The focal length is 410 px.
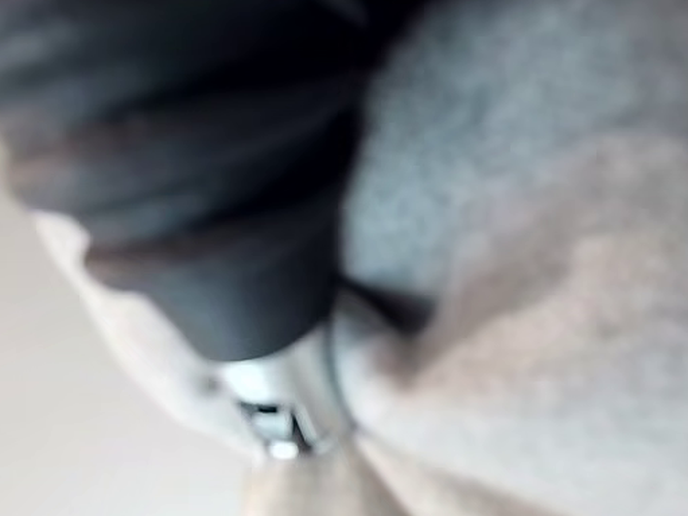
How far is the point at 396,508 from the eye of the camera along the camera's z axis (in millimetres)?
85

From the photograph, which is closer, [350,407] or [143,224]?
[143,224]

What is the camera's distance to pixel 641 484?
68 mm

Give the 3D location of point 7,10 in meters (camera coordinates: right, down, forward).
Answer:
(-0.040, -0.029, 0.048)

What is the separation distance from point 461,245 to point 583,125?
27 mm

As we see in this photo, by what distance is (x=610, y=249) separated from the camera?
0.068 meters

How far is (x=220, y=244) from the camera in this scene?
6.3cm

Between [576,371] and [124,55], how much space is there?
0.083 metres

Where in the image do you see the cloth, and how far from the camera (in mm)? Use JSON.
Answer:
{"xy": [580, 286], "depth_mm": 70}

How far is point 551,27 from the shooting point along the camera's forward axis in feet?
0.225

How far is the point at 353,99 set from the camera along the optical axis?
79 millimetres

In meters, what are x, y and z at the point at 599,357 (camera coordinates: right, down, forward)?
(0.042, 0.016, 0.067)

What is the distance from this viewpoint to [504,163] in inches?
2.92

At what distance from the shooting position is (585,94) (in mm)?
69

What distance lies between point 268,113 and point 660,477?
0.086 meters

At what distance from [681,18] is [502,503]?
0.086 metres
